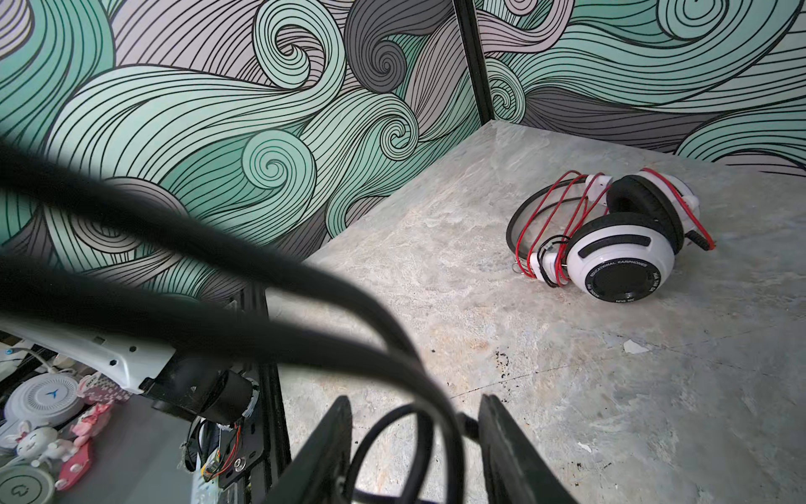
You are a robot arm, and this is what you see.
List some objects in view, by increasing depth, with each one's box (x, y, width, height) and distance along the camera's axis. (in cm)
white and black headphones: [506, 168, 209, 135]; 29.0 cm
pink plush toy: [71, 403, 42, 44]; 52.6 cm

